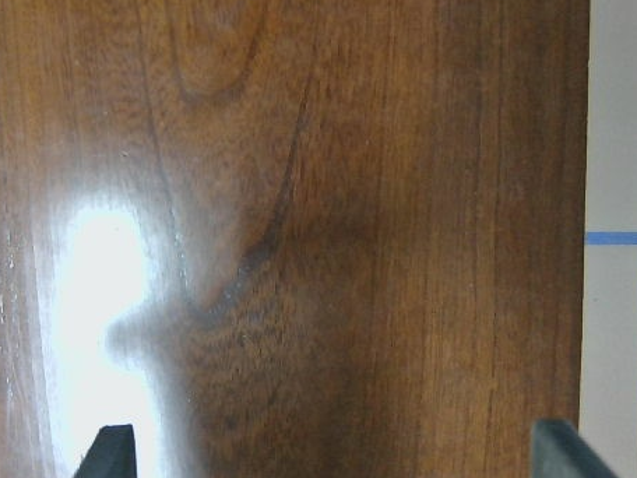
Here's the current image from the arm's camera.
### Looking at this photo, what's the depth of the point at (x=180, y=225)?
10.2 inches.

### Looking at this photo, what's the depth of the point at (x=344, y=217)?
10.3 inches.

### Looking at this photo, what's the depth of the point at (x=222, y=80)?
9.9 inches.

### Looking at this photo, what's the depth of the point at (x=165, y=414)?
10.6 inches.

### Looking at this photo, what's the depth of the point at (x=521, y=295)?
10.7 inches.

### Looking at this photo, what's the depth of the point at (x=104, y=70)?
9.7 inches.

